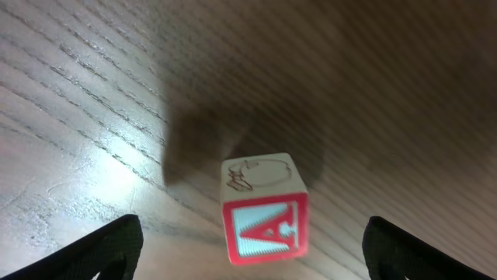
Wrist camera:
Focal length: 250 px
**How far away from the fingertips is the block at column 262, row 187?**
approx. 1.9 centimeters

